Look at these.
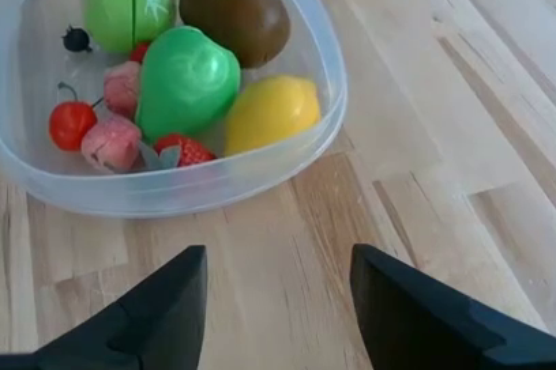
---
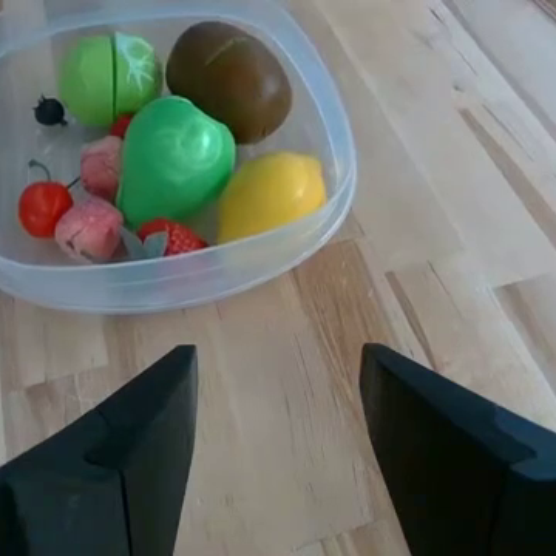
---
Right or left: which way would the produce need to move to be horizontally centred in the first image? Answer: right
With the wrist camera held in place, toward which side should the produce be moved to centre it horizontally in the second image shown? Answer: right
